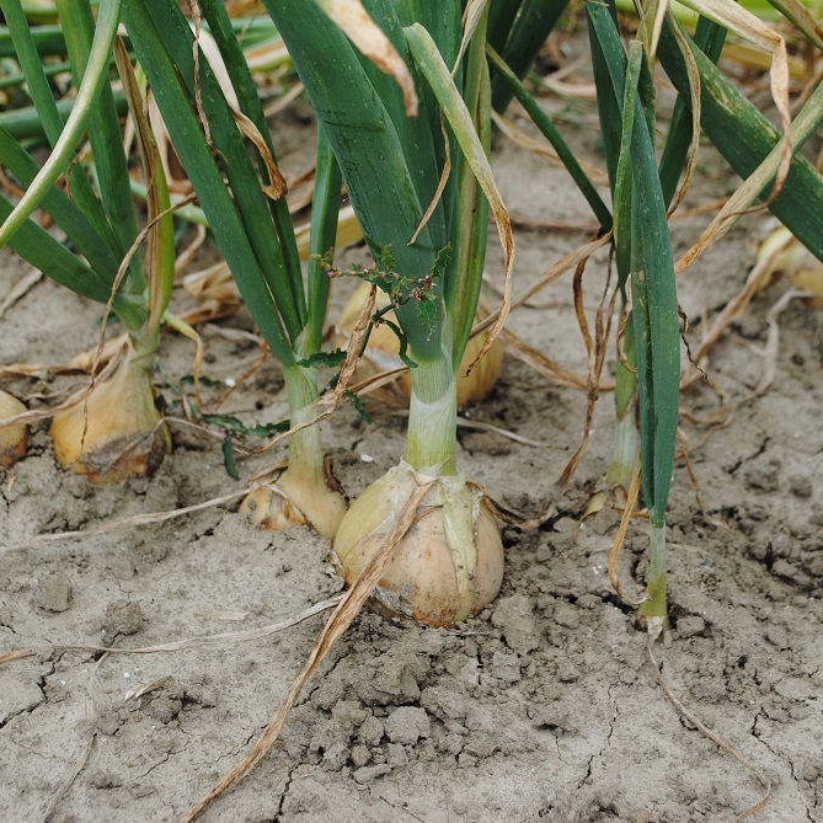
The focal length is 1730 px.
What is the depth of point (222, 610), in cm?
84.2
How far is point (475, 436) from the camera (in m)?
0.96
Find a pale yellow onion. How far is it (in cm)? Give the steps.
Position in the image: (428, 548)
Edges: (352, 504), (498, 588)
Apparent size = sqrt((498 - 352)**2 + (588 - 504)**2) = 168 px
True size ~ 8.0 cm
Distance from the camera = focal length * true size / apparent size = 1730 * 8.0 / 168 = 82.4 cm
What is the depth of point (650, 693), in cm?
81.0
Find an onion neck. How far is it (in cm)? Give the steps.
Position in the image: (625, 433)
Edges: (625, 367), (630, 502)
Apparent size = sqrt((630 - 625)**2 + (502 - 367)**2) = 135 px
True size ~ 6.9 cm
Distance from the camera = focal length * true size / apparent size = 1730 * 6.9 / 135 = 88.4 cm
